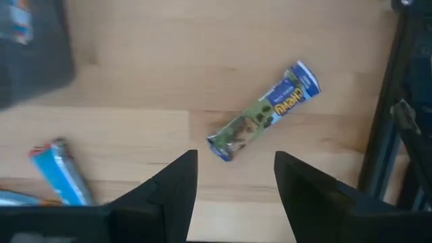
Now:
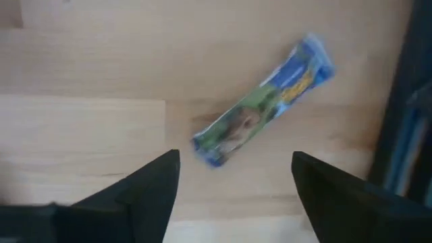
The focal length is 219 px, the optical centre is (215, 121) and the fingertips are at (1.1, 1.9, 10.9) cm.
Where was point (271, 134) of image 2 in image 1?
[270, 137]
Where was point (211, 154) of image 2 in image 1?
[222, 151]
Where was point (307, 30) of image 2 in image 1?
[298, 57]
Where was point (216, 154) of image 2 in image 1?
[226, 152]
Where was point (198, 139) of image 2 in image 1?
[212, 140]
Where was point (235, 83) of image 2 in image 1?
[240, 98]
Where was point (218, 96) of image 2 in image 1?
[228, 107]
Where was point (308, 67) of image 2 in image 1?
[296, 86]
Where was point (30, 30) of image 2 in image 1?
[100, 65]
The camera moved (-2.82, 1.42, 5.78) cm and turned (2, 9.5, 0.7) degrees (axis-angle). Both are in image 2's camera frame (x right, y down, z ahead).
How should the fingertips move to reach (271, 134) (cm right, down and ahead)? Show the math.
Match in image 1: (270, 137)
Lens distortion: small
With the camera's turn undone = (270, 137) rotated by (-2, -9.5, -0.7) degrees = (233, 144)
Parallax in x = 233 - 271 = -38 px
Pixels from centre = 233 - 215 = 18 px
Depth = (focal length * move right - pixels from centre * move ahead) / parallax = (219 * (-2.82) - 18 * 5.78) / (-38) = (-617.58 - 104.04) / (-38) = -721.62 / (-38) = 19.0 cm
Right of the camera = (x - centre x) * depth / focal length = (271 - 215) * 19.0 / 219 = 4.9 cm
Down from the camera = (y - centre y) * depth / focal length = (134 - 121) * 19.0 / 219 = 1.1 cm
Offset = (right, down, depth) - fingertips = (4.9, 1.1, 19.0) - (1.1, 1.9, 10.9) = (3.8, -0.8, 8.1) cm
Between the fingers? no
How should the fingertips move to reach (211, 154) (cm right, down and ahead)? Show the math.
Match in image 1: (222, 151)
Lens distortion: small
With the camera's turn undone = (222, 151) rotated by (-2, -9.5, -0.7) degrees = (186, 159)
Parallax in x = 186 - 211 = -25 px
Pixels from centre = 186 - 215 = -29 px
Depth = (focal length * move right - pixels from centre * move ahead) / parallax = (219 * (-2.82) - (-29) * 5.78) / (-25) = (-617.58 - (-167.62)) / (-25) = -449.96 / (-25) = 18.0 cm
Right of the camera = (x - centre x) * depth / focal length = (211 - 215) * 18.0 / 219 = -0.3 cm
Down from the camera = (y - centre y) * depth / focal length = (154 - 121) * 18.0 / 219 = 2.7 cm
Offset = (right, down, depth) - fingertips = (-0.3, 2.7, 18.0) - (1.1, 1.9, 10.9) = (-1.4, 0.8, 7.1) cm
Between the fingers? no
